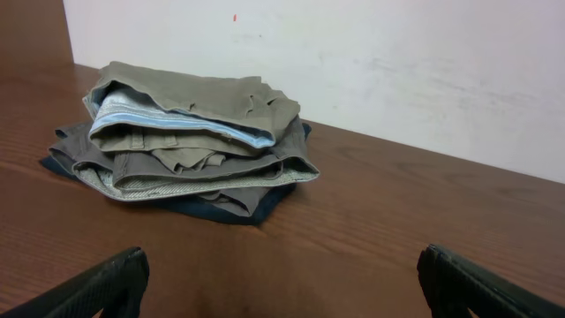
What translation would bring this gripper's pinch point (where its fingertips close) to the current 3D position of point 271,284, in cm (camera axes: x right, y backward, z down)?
(-1.1, -17.7, 8.6)

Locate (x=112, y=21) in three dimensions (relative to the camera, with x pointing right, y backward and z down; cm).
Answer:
(-35.1, -58.0, -28.1)

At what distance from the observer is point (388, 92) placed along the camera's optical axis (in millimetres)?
572

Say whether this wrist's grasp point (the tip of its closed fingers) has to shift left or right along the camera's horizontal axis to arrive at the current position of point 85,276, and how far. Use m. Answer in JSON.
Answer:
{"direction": "left", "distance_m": 0.047}

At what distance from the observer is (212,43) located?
573 millimetres

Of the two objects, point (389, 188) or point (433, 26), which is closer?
point (389, 188)

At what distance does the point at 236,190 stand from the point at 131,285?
0.211 meters

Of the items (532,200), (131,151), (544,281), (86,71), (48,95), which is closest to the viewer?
(131,151)

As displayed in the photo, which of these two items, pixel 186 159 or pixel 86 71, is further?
pixel 86 71

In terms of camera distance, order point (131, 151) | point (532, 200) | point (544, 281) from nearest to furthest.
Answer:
point (131, 151)
point (544, 281)
point (532, 200)

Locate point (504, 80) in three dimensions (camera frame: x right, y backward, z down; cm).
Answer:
(41.2, -53.1, -14.7)

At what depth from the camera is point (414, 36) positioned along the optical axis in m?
0.516

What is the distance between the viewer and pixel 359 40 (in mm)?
533

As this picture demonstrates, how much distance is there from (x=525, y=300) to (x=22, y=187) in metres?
0.419

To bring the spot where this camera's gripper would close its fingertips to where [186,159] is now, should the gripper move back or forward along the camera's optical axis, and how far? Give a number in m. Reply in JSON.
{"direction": "forward", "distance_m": 0.180}

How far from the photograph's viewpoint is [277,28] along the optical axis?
54.3cm

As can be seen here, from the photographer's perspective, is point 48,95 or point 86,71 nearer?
point 48,95

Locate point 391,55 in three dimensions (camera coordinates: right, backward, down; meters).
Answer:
(0.202, -0.538, -0.196)

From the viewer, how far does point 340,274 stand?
299mm

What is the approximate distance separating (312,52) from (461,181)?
14.52 inches

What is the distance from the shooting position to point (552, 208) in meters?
0.509

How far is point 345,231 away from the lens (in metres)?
0.353

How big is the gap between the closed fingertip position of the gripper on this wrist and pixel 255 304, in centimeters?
18.5

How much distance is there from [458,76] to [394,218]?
0.331m

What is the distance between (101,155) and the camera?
10.34 inches

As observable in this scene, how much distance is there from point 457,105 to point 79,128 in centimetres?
63.2

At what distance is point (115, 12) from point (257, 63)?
302mm
